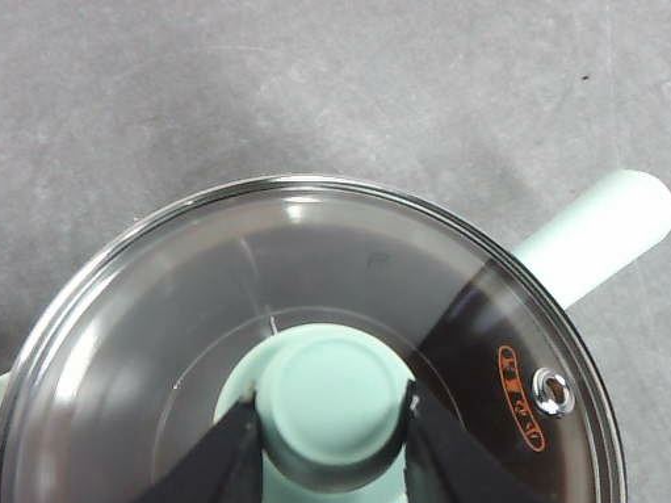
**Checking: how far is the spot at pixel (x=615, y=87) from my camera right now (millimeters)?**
398

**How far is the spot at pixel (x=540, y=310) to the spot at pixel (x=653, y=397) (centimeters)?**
18.9

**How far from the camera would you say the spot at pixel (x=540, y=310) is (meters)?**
0.173

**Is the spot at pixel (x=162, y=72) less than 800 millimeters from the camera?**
Yes

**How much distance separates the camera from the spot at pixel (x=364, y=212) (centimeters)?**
18.4

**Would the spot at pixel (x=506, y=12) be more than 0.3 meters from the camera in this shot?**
Yes

